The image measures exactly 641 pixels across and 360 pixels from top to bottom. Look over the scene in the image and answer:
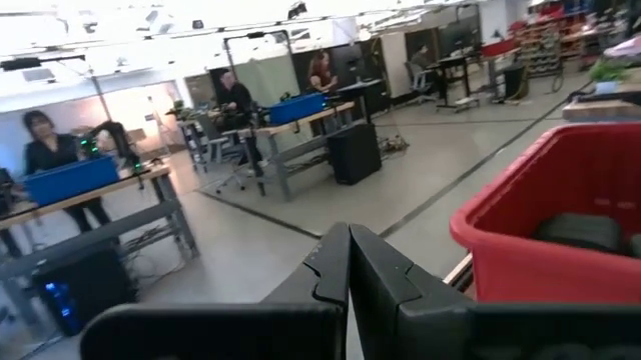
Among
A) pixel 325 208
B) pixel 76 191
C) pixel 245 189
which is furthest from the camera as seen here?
pixel 245 189

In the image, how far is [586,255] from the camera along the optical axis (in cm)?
25.7

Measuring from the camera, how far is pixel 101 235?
2346 mm

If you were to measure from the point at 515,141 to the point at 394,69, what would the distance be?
267.6 cm

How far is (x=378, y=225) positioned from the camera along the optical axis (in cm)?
265.5

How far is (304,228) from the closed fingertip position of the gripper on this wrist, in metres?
2.825

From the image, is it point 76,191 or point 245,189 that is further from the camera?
point 245,189

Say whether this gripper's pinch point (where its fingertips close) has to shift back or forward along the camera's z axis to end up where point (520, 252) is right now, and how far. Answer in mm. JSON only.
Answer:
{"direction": "forward", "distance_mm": 182}

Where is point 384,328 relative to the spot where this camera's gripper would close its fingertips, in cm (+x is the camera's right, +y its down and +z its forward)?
(0.3, 1.2, -4.2)

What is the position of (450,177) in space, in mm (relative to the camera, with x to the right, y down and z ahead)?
(1277, -53, 3243)

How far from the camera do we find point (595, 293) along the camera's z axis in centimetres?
26.6

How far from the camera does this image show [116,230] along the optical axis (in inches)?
95.66

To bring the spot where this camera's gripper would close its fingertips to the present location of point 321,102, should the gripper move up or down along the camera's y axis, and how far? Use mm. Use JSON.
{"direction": "up", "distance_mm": 932}

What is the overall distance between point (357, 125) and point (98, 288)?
286.1 centimetres

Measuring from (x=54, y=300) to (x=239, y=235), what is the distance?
1.411 m

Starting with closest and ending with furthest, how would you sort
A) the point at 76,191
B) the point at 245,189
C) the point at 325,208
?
the point at 76,191 < the point at 325,208 < the point at 245,189

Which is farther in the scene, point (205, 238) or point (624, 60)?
point (205, 238)

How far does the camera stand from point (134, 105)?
4662 millimetres

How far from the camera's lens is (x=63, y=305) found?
6.933ft

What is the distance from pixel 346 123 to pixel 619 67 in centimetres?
283.0

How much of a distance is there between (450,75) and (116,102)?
556.1 cm

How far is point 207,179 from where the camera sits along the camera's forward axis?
5.082 metres

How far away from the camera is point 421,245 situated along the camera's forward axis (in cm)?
223.9

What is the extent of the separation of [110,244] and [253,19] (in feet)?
13.686

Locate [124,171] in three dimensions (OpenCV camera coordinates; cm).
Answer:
(-159.3, -9.1, 259.3)

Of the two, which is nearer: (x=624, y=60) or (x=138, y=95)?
(x=624, y=60)

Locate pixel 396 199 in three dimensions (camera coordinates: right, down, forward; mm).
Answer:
(688, 157, 3045)
